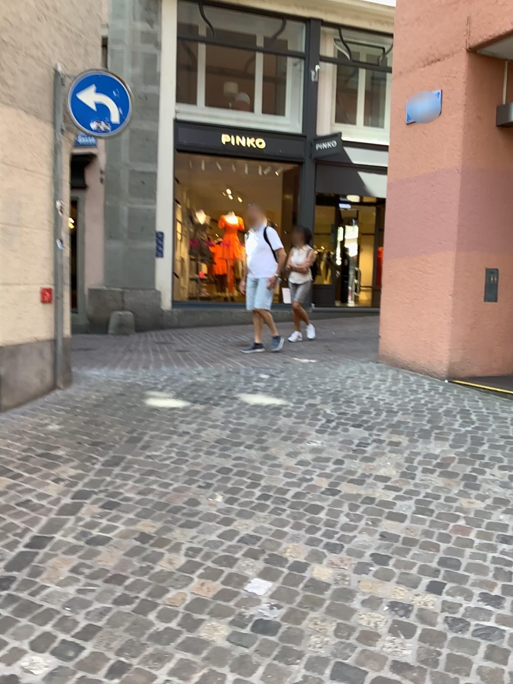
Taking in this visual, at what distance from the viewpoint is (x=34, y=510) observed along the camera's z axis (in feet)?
10.0

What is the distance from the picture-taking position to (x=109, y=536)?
2.79m

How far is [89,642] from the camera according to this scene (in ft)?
6.89

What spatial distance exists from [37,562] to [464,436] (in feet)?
8.77

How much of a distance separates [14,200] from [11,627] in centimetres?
351

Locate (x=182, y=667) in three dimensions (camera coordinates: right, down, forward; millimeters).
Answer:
(-235, 1043, 1961)

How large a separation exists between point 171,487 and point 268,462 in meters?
0.63

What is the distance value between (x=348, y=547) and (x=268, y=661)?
78 centimetres

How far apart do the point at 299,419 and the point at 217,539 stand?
5.73ft

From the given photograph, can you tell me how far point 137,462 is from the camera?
3658 millimetres

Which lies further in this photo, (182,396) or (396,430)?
(182,396)

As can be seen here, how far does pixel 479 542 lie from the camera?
2658 millimetres

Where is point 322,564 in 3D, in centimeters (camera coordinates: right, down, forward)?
(27, 92, 252)

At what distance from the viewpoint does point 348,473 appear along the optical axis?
3442mm

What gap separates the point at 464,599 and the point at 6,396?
3.68 meters

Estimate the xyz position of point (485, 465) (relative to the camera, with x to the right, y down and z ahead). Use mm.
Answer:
(1301, 702, 3486)

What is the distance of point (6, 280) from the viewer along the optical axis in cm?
467

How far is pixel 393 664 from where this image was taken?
195 centimetres

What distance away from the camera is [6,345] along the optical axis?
4696 millimetres
